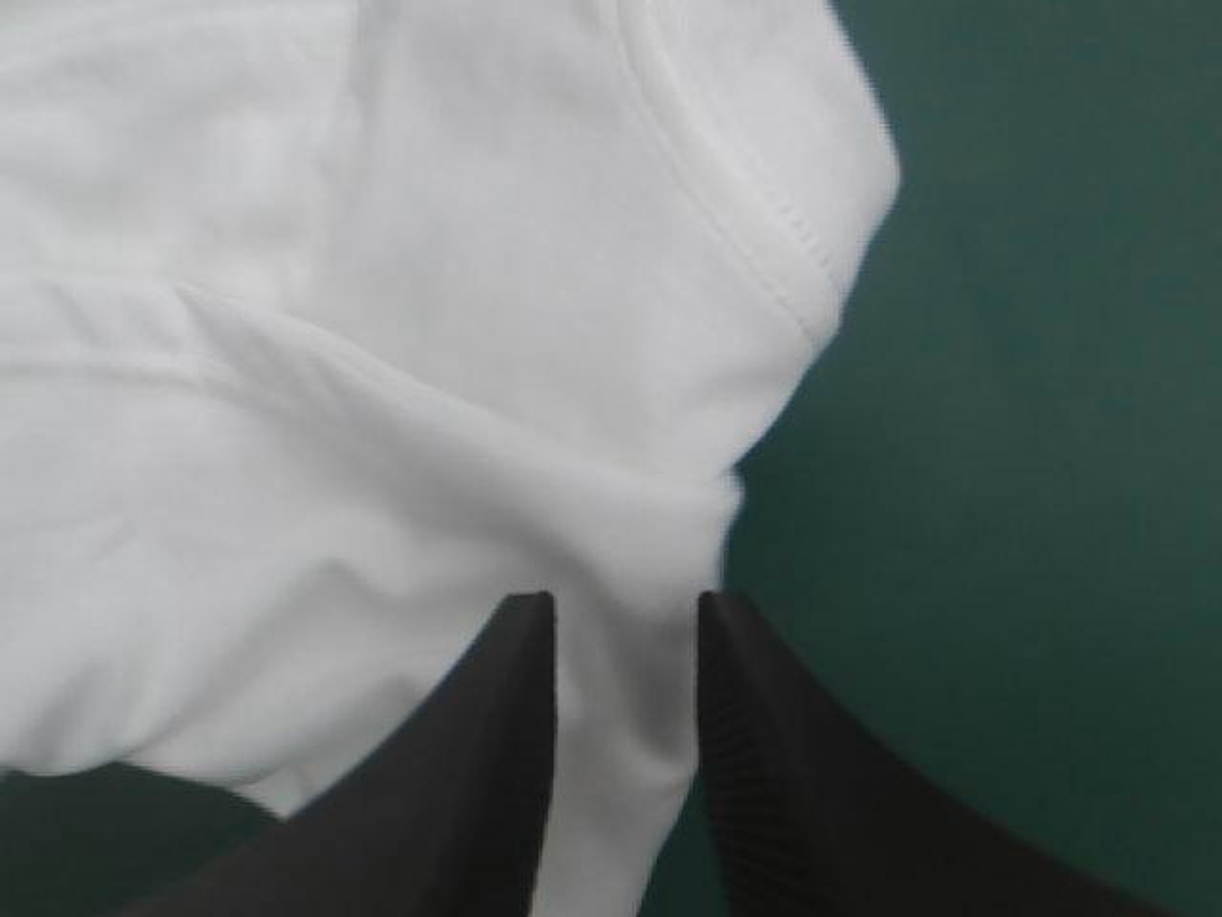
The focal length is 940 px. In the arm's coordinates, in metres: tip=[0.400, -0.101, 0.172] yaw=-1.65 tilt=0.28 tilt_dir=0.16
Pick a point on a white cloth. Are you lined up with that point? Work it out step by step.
White cloth: pixel (413, 306)
Going straight down, the gripper lands at: (634, 569)
Gap right in the image ≈ -0.046 m
Gap up in the image ≈ 0.047 m
Image right, in the arm's axes = (cos(yaw), sin(yaw)) = (cos(-1.65), sin(-1.65)) = (-0.079, -0.997)
Image up, in the arm's axes = (-sin(yaw), cos(yaw)) = (0.997, -0.079)
Move = gap right * image right + gap up * image up = -0.046 * (-0.079, -0.997) + 0.047 * (0.997, -0.079) = (0.050, 0.042) m
Target = tip + move = (0.400, -0.101) + (0.050, 0.042) = (0.450, -0.059) m
Distance to move = sqrt(0.050^2 + 0.042^2) = 0.065 m
Lined up (within 0.02 m)? 0.065 >= 0.02, so no
